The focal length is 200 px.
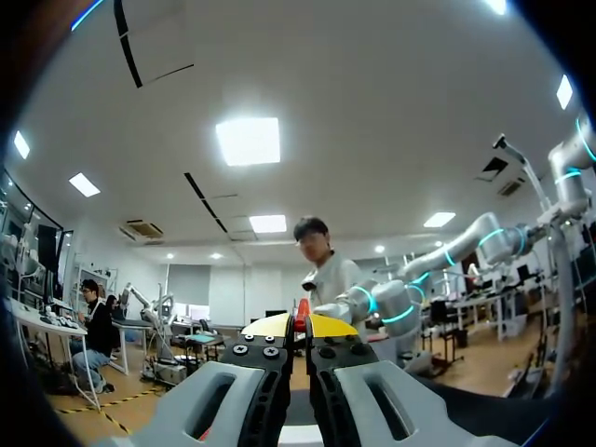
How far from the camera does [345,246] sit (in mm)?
4361

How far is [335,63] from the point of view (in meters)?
1.078

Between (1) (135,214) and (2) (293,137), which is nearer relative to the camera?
(2) (293,137)

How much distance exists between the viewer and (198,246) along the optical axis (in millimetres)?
3879

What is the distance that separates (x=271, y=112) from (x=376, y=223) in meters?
3.036

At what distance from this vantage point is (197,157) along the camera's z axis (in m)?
1.829

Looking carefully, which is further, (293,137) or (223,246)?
(223,246)

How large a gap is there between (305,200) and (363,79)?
1.887 meters

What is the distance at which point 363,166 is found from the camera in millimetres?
2226

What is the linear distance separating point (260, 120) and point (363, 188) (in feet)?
5.637

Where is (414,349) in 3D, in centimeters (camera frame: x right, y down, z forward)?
(150.4, 160.0, 196.8)

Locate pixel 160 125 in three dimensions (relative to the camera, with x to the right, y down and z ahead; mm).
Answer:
(-1348, -1000, 1312)

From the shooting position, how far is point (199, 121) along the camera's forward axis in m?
1.420

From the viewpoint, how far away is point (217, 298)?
4780 mm

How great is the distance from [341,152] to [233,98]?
1.253 m

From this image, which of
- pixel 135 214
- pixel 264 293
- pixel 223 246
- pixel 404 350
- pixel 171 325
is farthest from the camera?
pixel 264 293

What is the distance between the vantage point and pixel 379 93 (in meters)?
1.313

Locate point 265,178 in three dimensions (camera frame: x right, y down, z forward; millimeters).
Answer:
(-445, -632, 2314)

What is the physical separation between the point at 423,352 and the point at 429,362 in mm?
187

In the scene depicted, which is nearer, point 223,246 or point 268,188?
point 268,188

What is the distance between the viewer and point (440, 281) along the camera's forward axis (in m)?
4.434

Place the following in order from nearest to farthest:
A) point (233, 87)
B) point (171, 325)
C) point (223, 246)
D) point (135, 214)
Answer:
1. point (233, 87)
2. point (171, 325)
3. point (135, 214)
4. point (223, 246)

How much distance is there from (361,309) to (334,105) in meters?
1.624
